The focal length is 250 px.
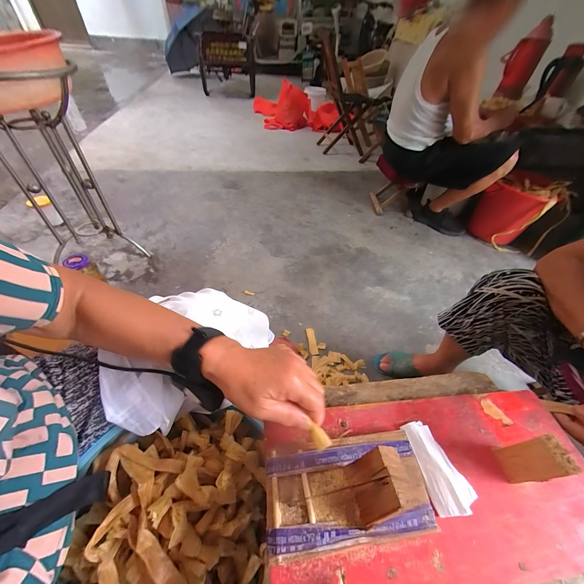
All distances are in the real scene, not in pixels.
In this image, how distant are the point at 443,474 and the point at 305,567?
0.547 feet

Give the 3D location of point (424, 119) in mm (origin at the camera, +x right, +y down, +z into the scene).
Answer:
(619, -807, 1179)

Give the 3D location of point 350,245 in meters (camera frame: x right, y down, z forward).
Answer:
(0.304, -0.242, 1.306)

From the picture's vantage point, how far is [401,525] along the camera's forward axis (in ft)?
0.778

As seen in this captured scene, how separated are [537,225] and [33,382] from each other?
190.6 cm

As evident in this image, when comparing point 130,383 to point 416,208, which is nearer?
point 130,383

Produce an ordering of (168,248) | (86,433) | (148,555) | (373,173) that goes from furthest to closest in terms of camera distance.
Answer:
(373,173), (168,248), (86,433), (148,555)

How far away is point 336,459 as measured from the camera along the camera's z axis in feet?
0.869

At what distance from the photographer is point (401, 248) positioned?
4.289ft

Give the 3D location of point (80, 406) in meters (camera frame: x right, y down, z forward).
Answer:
(-0.282, 0.152, 0.335)

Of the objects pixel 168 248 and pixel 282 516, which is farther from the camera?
pixel 168 248

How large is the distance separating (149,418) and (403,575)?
324 mm

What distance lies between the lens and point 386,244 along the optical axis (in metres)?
1.328

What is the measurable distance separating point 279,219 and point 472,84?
99.2 centimetres

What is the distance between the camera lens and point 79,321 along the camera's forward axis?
0.944 feet

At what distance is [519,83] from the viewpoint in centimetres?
170.1

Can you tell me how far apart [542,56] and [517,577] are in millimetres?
2542

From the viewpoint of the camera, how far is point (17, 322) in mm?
236

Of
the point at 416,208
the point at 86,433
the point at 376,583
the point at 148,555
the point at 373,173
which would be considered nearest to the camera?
the point at 376,583

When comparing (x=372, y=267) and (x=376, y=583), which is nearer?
(x=376, y=583)

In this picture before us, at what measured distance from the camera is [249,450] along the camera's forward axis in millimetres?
358

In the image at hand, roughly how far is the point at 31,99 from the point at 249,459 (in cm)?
117.6

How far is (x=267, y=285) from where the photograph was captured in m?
1.068
